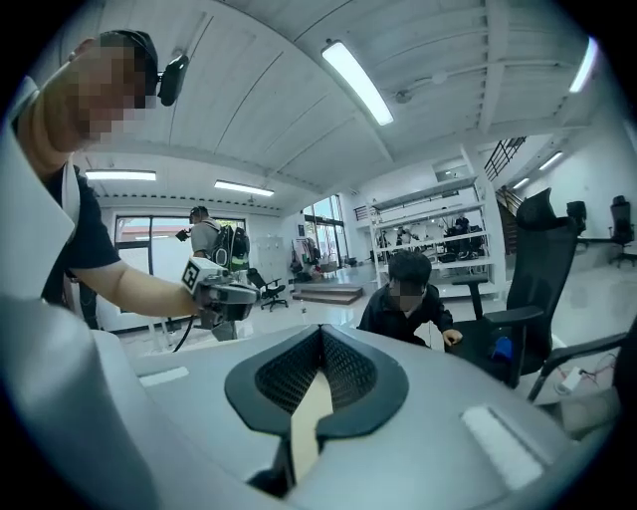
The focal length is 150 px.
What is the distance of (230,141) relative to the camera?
1.758 meters

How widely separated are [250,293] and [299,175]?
3409 mm

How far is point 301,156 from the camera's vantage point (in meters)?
2.497

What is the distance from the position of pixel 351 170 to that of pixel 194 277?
3.681 m

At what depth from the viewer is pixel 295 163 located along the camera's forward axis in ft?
8.787

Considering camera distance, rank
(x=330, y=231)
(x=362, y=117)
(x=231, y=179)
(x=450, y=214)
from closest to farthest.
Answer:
(x=362, y=117) → (x=450, y=214) → (x=231, y=179) → (x=330, y=231)

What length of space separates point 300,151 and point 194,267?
9.056 feet

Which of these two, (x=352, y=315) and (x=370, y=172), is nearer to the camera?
(x=352, y=315)

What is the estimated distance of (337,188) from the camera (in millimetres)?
3644

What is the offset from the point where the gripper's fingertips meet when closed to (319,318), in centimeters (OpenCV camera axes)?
(-0.4, 110.9, 244.2)

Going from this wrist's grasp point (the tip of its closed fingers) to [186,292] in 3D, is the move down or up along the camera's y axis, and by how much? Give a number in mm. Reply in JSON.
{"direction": "down", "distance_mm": 36}

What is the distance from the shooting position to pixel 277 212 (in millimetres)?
5015

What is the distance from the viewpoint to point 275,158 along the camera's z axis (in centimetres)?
243.1

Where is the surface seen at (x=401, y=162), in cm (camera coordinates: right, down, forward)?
(168.9, -188.5, 263.3)

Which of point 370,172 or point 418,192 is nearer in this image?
point 418,192

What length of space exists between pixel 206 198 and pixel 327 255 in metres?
4.344

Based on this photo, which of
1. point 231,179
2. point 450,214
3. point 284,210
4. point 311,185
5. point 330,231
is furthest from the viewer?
point 330,231

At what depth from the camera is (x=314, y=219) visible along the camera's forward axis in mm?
5560

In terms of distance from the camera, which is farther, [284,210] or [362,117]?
[284,210]

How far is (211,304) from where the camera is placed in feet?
0.880

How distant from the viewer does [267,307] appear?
354.1 centimetres

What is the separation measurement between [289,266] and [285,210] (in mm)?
1927

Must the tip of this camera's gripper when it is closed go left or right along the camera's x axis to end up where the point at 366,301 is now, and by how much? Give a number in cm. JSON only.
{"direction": "right", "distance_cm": 97.4}

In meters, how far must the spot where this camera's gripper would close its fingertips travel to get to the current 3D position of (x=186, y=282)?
0.335

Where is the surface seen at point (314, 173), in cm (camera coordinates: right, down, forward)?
(-14.9, -179.1, 315.2)

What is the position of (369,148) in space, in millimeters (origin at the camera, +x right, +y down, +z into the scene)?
(934, -1985, 2447)

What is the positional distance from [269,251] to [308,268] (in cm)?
163.3
